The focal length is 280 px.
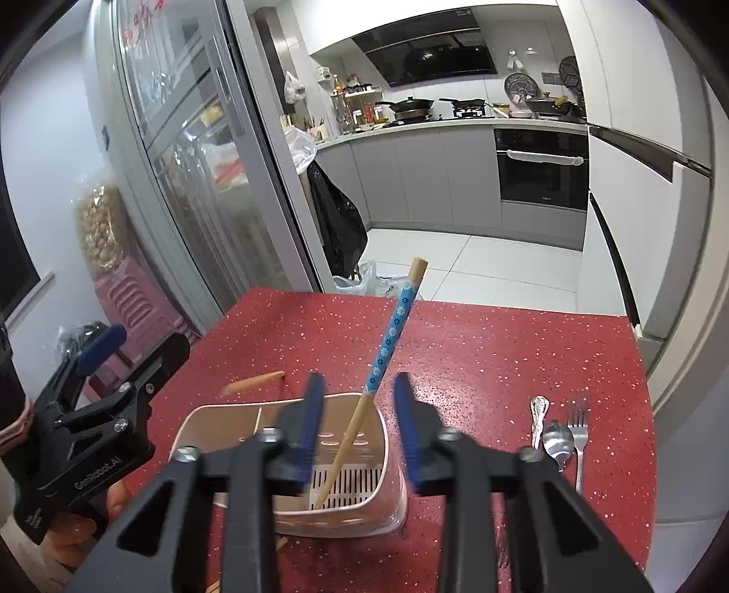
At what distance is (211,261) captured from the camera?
3.110ft

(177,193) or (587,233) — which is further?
(587,233)

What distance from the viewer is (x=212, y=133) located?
476mm

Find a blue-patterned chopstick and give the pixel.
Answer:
(387, 347)

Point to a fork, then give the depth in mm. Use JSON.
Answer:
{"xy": [579, 434], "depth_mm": 195}

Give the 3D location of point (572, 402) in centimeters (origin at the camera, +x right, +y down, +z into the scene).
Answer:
(23.7, 9.9, 22.8)

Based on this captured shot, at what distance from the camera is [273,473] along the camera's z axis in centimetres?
6.2

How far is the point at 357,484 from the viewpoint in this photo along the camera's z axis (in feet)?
0.75

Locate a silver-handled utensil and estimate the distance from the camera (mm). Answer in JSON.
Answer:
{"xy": [538, 420], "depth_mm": 229}

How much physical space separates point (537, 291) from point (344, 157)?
62.99 inches

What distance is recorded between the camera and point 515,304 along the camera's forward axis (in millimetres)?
1159

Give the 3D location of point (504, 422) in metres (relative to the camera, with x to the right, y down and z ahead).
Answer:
(0.153, 0.115, 0.247)

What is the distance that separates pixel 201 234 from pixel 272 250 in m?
0.34

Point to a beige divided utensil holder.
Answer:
[346,456]

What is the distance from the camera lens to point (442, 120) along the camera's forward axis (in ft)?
4.44

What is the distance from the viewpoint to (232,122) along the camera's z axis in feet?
1.23

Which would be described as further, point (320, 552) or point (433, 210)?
point (433, 210)

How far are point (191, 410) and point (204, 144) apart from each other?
590 millimetres

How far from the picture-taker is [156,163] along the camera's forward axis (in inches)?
26.55

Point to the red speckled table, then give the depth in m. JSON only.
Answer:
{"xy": [479, 347], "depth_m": 0.337}

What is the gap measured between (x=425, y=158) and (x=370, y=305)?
1.53 meters

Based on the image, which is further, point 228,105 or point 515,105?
point 515,105

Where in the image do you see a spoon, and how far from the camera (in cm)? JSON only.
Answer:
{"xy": [558, 445], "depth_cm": 19.5}
